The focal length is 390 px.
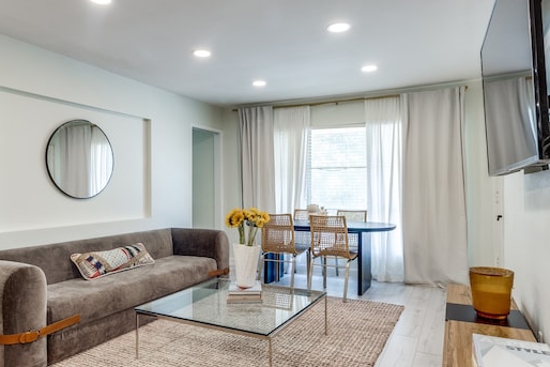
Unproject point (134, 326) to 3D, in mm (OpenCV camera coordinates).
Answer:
(-1160, 1181, 3082)

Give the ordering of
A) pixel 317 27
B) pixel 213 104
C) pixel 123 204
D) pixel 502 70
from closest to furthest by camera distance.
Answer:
pixel 502 70, pixel 317 27, pixel 123 204, pixel 213 104

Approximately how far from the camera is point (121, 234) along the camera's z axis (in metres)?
3.86

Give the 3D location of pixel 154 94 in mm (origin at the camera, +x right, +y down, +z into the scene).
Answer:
(-1441, -1059, 4560)

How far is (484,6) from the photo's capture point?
274 centimetres

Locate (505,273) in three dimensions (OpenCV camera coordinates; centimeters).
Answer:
(109, 43, 190)

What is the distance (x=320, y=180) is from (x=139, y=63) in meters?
2.88

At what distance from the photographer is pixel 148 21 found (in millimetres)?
2796

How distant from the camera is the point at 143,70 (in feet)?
12.8

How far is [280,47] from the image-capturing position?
11.1 ft

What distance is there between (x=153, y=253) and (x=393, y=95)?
3.48m

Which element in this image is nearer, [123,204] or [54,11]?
[54,11]

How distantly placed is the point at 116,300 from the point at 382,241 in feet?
10.9

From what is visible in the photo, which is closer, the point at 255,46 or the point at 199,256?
the point at 255,46

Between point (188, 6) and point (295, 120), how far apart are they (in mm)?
3078

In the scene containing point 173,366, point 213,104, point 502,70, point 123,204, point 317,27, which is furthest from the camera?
point 213,104

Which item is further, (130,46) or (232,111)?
(232,111)

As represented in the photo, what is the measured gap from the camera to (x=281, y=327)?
7.38 feet

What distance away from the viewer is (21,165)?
123 inches

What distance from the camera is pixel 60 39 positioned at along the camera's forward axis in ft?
10.00

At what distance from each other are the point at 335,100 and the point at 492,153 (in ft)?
11.5

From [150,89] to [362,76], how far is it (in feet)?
7.97

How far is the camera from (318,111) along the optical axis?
551cm
